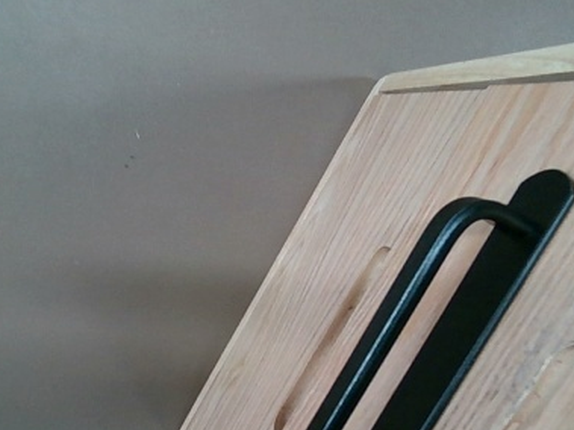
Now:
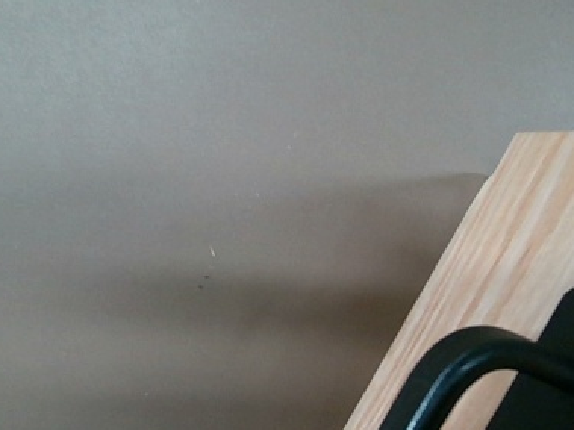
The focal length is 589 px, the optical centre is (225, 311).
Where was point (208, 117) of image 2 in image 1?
[133, 10]
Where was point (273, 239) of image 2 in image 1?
[191, 126]
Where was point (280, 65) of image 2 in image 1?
out of view
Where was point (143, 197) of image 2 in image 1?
[75, 81]
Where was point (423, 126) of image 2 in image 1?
[321, 30]
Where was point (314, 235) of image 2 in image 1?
[227, 123]
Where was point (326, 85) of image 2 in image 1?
out of view
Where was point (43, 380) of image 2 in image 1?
out of view
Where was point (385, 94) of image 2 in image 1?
out of view
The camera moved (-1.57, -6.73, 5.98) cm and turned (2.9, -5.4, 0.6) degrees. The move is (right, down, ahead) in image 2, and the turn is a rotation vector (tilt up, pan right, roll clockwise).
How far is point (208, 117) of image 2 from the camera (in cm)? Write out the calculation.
Same point in image 1: (133, 10)
Lens distortion: small
Corrected for the turn = (133, 10) rotated by (-2.9, 5.4, -0.6) degrees = (188, 50)
Shift in y = 50 − 117 = -67 px
Pixels from centre = 50 − 311 = -261 px
Depth = (focal length × move down − pixels from centre × move ahead) ÷ shift = (589 × (-6.73) − (-261) × 5.98) ÷ (-67) = (-3963.97 − (-1560.78)) ÷ (-67) = -2403.19 ÷ (-67) = 35.9 cm
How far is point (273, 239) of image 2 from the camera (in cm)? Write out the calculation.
Same point in image 1: (191, 126)
Lens distortion: small
Corrected for the turn = (191, 126) rotated by (-2.9, 5.4, -0.6) degrees = (245, 159)
Shift in y = 159 − 239 = -80 px
Pixels from centre = 159 − 311 = -152 px
Depth = (focal length × move down − pixels from centre × move ahead) ÷ shift = (589 × (-6.73) − (-152) × 5.98) ÷ (-80) = (-3963.97 − (-908.96)) ÷ (-80) = -3055.01 ÷ (-80) = 38.2 cm
